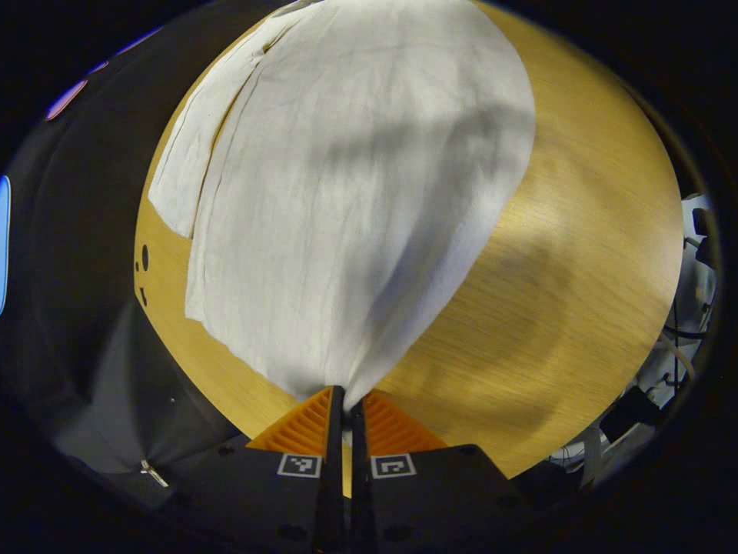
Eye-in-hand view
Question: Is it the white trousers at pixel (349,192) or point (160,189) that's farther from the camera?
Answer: point (160,189)

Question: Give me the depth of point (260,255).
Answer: 15.0 cm

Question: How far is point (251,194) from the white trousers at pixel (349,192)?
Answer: 8.2 cm

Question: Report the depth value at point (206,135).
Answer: 18.8 cm

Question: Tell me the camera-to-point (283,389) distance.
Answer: 15.6 cm

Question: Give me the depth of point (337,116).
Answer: 11.6 cm

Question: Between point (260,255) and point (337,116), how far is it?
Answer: 11.2 cm

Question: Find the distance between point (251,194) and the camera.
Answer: 15.1 cm

